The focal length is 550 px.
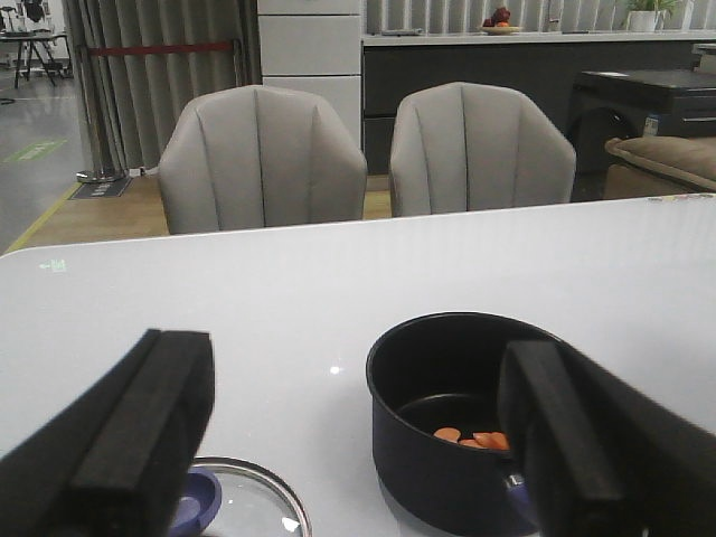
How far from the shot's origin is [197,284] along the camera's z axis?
0.736m

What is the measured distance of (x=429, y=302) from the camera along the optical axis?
2.263ft

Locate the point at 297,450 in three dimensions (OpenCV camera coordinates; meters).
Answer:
(-0.051, 0.171, 0.456)

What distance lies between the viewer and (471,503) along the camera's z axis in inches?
14.20

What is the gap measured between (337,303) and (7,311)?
40.0cm

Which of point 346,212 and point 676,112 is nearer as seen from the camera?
point 346,212

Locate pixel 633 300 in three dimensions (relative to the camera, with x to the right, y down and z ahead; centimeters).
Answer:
(34.4, 7.1, 69.3)

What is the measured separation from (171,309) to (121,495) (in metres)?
0.641

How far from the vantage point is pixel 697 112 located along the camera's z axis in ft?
6.128

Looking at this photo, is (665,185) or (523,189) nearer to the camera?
(523,189)

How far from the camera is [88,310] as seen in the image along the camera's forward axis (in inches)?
26.54

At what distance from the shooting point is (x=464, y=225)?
3.080 ft

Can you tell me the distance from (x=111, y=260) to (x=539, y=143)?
102.9 centimetres

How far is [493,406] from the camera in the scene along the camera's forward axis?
49.6 centimetres

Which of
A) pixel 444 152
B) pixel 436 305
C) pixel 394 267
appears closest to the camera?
pixel 436 305

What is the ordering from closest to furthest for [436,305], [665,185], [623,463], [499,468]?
[623,463] < [499,468] < [436,305] < [665,185]

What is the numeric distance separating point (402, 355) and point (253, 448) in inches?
5.75

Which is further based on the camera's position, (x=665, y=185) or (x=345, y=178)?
(x=665, y=185)

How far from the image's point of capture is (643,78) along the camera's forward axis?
2049 mm

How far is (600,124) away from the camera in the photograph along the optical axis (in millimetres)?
2187

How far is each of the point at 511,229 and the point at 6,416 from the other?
0.732 meters

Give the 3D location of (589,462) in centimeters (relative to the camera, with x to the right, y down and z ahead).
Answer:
(3.2, 3.1, 7.8)

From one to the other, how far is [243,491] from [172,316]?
298 millimetres
